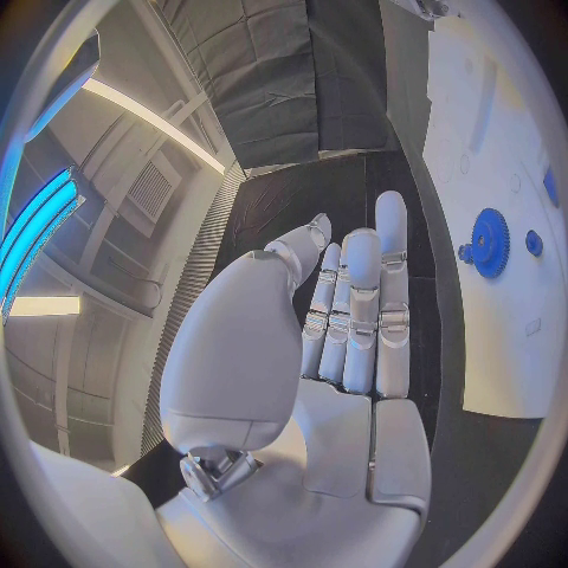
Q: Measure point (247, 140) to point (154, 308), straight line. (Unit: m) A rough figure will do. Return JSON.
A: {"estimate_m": 1.42}
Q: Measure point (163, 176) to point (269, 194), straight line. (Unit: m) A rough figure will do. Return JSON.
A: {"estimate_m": 1.44}
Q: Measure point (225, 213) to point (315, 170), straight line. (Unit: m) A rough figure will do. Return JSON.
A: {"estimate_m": 0.81}
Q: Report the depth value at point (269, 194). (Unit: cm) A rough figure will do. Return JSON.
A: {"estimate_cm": 112}
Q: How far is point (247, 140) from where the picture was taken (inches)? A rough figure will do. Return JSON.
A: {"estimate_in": 42}
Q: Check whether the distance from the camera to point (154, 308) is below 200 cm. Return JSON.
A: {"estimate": true}
